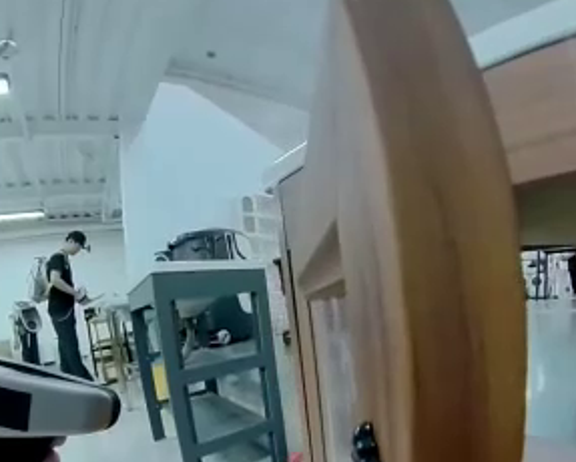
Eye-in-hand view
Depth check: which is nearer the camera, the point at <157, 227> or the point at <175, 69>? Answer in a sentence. Pretty sure it's the point at <157, 227>.
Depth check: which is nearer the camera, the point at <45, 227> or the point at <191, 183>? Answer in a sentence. Pretty sure it's the point at <191, 183>.
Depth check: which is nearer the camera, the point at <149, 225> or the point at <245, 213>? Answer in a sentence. Pretty sure it's the point at <149, 225>.
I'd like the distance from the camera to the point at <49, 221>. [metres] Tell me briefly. 4.58 metres.
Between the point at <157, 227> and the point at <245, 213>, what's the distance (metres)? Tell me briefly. Somewhere around 1.37 metres.
